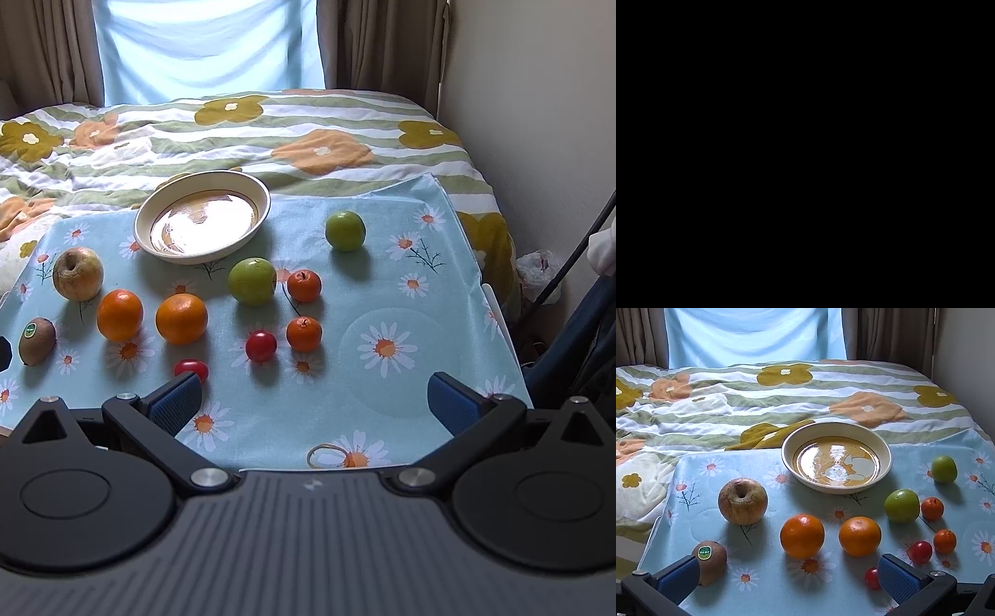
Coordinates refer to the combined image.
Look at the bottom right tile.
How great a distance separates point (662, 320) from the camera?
1384 millimetres

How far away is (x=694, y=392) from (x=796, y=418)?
21.79 inches

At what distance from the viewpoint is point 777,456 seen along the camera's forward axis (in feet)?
1.78

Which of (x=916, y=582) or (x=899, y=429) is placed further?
(x=899, y=429)

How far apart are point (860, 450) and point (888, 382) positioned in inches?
33.77

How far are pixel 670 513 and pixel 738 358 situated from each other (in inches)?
57.85

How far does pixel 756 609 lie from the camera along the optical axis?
307 millimetres

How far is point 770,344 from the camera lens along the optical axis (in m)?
1.64

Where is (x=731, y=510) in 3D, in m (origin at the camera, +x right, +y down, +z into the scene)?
(-0.103, 0.067, 0.373)

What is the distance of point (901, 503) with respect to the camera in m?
0.39

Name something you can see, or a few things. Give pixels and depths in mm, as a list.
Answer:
- wrinkled apple [743,501]: 377 mm
- empty cream bowl [882,456]: 508 mm
- blue daisy cloth [763,602]: 315 mm
- flowered quilt [718,411]: 1066 mm
- kiwi [711,562]: 324 mm

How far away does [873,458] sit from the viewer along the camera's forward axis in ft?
1.72

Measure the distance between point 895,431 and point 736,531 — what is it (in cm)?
70.9

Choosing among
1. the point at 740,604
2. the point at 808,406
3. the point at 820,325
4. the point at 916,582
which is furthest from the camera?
the point at 820,325

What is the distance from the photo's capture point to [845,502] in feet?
1.47

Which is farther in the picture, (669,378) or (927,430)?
(669,378)

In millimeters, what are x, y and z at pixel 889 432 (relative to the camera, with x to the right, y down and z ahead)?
(288, -104, 925)

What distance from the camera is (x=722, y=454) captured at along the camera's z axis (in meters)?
0.55
